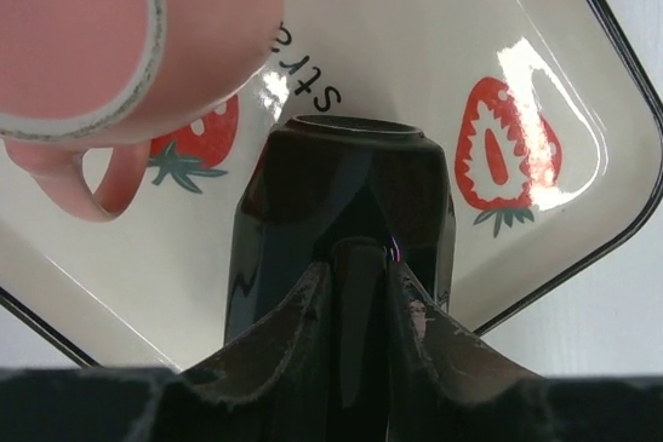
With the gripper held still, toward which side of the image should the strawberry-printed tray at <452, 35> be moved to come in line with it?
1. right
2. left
2. left

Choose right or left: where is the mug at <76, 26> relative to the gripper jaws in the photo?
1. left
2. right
1. left

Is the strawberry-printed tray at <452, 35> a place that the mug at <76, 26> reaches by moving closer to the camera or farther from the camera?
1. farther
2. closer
1. farther

